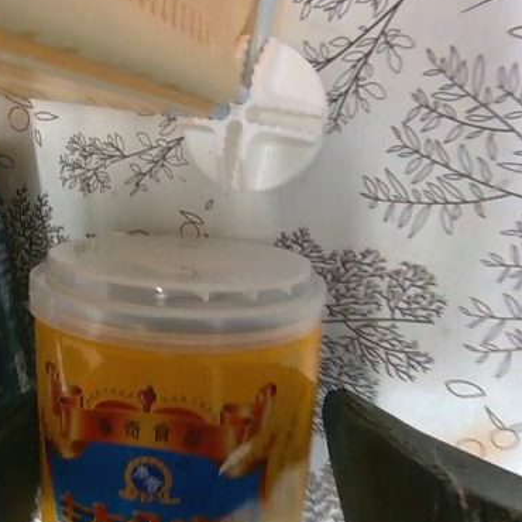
From the fingertips, the distance to the can seen at (x=178, y=343) comes to 5.3 cm.
The left/right displacement of the pull-tab lid relative to the tool tip is 0.6 cm to the left.
